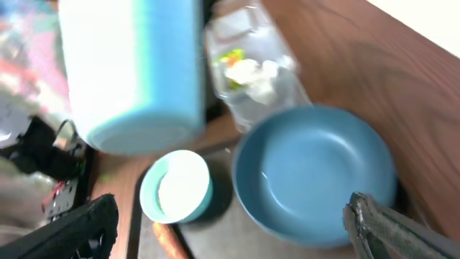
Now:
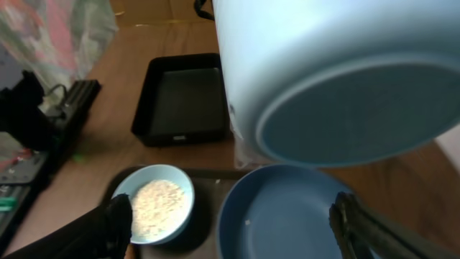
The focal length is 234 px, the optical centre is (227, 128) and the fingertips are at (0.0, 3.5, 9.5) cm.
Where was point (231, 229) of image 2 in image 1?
[250, 183]
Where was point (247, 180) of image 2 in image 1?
[251, 140]
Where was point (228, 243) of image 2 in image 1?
[250, 195]
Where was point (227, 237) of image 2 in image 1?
[248, 191]
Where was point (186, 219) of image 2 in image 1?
[208, 190]
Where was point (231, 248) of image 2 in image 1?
[254, 199]
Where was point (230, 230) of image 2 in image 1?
[248, 184]
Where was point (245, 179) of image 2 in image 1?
[249, 140]
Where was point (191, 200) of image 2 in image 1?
[208, 175]
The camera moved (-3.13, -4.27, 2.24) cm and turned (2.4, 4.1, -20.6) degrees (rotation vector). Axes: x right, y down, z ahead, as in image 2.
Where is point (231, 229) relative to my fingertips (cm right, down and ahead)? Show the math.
In image 1: (250, 183)
Lens distortion: small
Corrected for the turn = (250, 183) rotated by (-2.4, -4.1, 20.6) degrees = (211, 195)
Shift in y = 195 - 229 = -34 px
Pixels from centre = 195 - 128 = 67 px
Depth = (focal length * move down - pixels from centre * move ahead) / shift = (234 * (-4.27) - 67 * 2.24) / (-34) = (-999.18 - 150.08) / (-34) = -1149.26 / (-34) = 33.8 cm
Right of the camera = (x - centre x) * depth / focal length = (231 - 227) * 33.8 / 234 = 0.6 cm
Down from the camera = (y - centre y) * depth / focal length = (229 - 128) * 33.8 / 234 = 14.6 cm
Offset = (right, down, depth) - fingertips = (0.6, 14.6, 33.8) - (0.0, 3.5, 9.5) = (0.6, 11.1, 24.3) cm
Would closing now pinch that exact spot? no
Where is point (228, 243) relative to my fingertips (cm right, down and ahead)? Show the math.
In image 1: (250, 195)
Lens distortion: small
Corrected for the turn = (250, 195) rotated by (-2.4, -4.1, 20.6) degrees = (207, 206)
Shift in y = 206 - 243 = -37 px
Pixels from centre = 206 - 128 = 78 px
Depth = (focal length * move down - pixels from centre * move ahead) / shift = (234 * (-4.27) - 78 * 2.24) / (-37) = (-999.18 - 174.72) / (-37) = -1173.9 / (-37) = 31.7 cm
Right of the camera = (x - centre x) * depth / focal length = (228 - 227) * 31.7 / 234 = 0.1 cm
Down from the camera = (y - centre y) * depth / focal length = (243 - 128) * 31.7 / 234 = 15.6 cm
Offset = (right, down, depth) - fingertips = (0.1, 15.6, 31.7) - (0.0, 3.5, 9.5) = (0.1, 12.1, 22.2) cm
Would closing now pinch that exact spot? no
